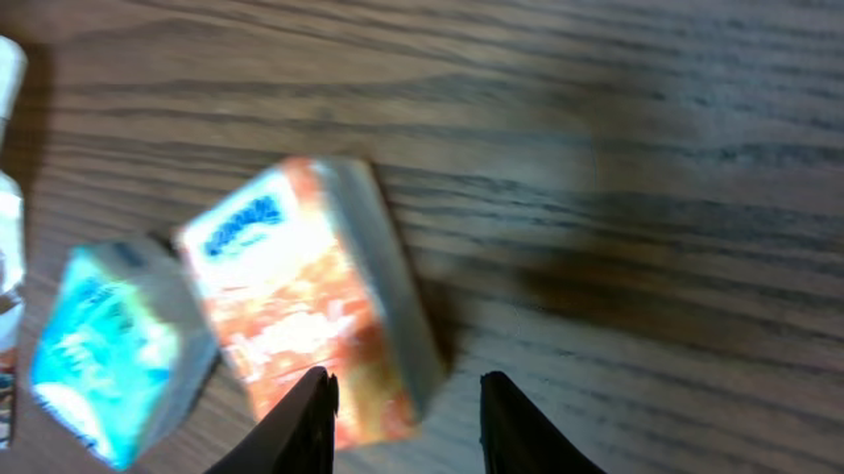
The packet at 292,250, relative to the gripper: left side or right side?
Left.

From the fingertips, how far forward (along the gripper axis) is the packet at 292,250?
0.8 in.

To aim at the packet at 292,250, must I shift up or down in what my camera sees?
Up.

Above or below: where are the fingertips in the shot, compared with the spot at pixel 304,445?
Above.

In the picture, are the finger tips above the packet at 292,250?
No.

